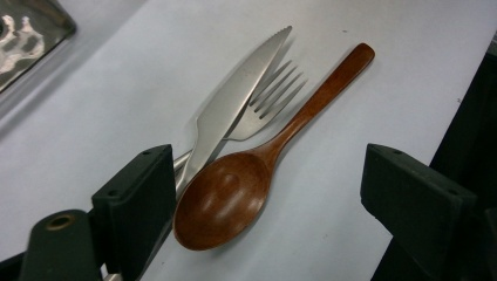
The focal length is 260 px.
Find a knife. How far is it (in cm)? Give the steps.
Pixel: (235, 100)
Opposite edges: (186, 162), (276, 33)
Apparent span = √((276 − 186)² + (162 − 33)²) = 157 px
True span ≈ 11.0 cm
Depth = focal length × true span / apparent span = 260 × 11.0 / 157 = 18.2 cm
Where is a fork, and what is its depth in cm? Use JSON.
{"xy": [266, 105], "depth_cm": 17.4}
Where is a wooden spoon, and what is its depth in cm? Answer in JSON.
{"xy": [235, 190], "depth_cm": 15.1}
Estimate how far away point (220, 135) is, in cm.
16.4
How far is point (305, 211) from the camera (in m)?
0.159
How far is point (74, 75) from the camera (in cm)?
17.8
